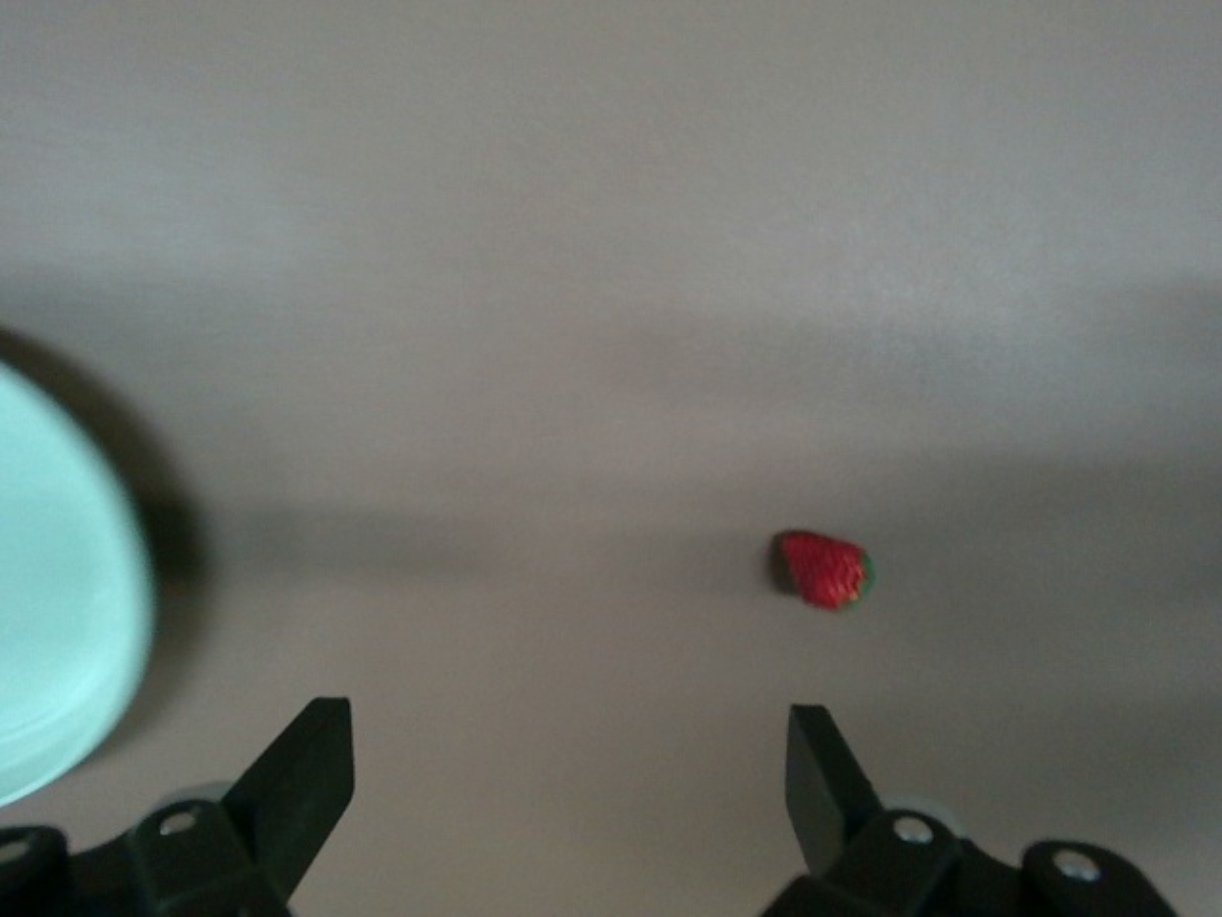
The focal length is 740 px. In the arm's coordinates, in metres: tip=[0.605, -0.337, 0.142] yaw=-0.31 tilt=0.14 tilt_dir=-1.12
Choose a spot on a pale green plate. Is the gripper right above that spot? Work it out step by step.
Pale green plate: pixel (73, 558)
Going straight down, the gripper lands at: (557, 546)
Gap right in the image ≈ -0.192 m
Gap up in the image ≈ 0.005 m
Image right, in the arm's axes = (cos(yaw), sin(yaw)) = (cos(-0.31), sin(-0.31)) = (0.952, -0.305)
Image up, in the arm's axes = (-sin(yaw), cos(yaw)) = (0.305, 0.952)
Move = gap right · image right + gap up · image up = -0.192 · (0.952, -0.305) + 0.005 · (0.305, 0.952) = (-0.181, 0.063) m
Goal = tip + move = (0.605, -0.337) + (-0.181, 0.063) = (0.424, -0.274) m
Distance to move = √((-0.181)² + 0.063²) = 0.192 m
Lined up (within 0.02 m)? 0.192 ≥ 0.02, so no
